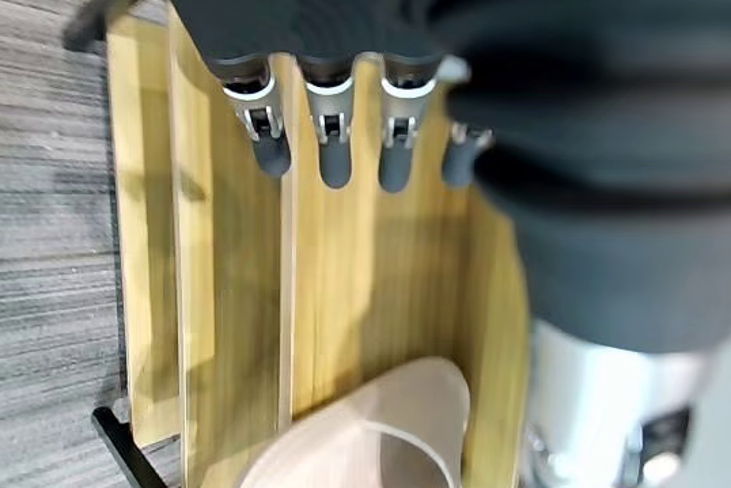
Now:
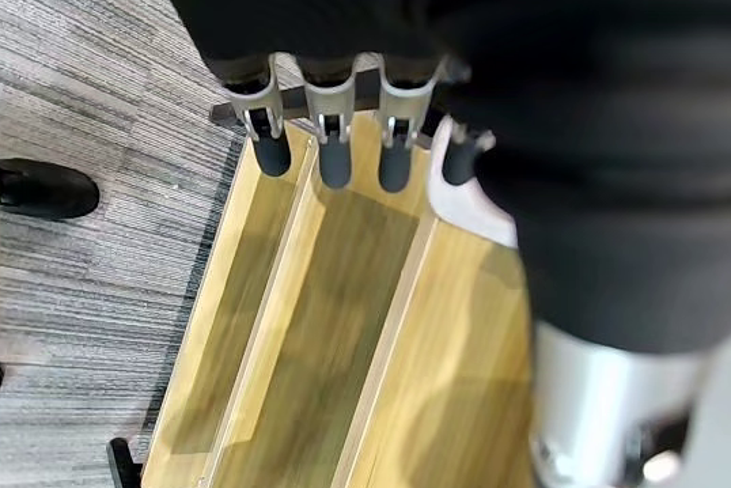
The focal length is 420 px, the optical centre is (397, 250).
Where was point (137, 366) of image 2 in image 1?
[92, 334]
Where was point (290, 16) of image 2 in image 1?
on the gripper
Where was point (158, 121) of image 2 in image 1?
[5, 63]
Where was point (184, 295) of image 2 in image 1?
[112, 251]
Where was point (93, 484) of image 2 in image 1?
[90, 456]
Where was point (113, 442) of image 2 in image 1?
[96, 412]
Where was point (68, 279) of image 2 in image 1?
out of view
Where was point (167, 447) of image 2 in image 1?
[148, 398]
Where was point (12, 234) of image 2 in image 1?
out of view
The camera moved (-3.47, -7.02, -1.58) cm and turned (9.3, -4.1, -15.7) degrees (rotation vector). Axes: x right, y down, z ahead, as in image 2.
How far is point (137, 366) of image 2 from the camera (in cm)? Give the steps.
Same point in image 1: (92, 334)
Lens distortion: small
Corrected for the turn = (92, 334) rotated by (-9.3, 4.1, 15.7) degrees = (108, 319)
Disparity in y = 319 − 366 = -47 px
Pixels from centre = 319 − 250 = 69 px
Depth = (focal length × move down − pixels from centre × move ahead) ÷ disparity = (420 × (-7.02) − 69 × (-1.58)) ÷ (-47) = (-2948.4 − (-109.02)) ÷ (-47) = -2839.38 ÷ (-47) = 60.4 cm
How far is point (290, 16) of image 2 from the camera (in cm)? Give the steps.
Same point in image 1: it moves with the camera, so can't triangulate
Depth by eye ≈ 7.3 cm
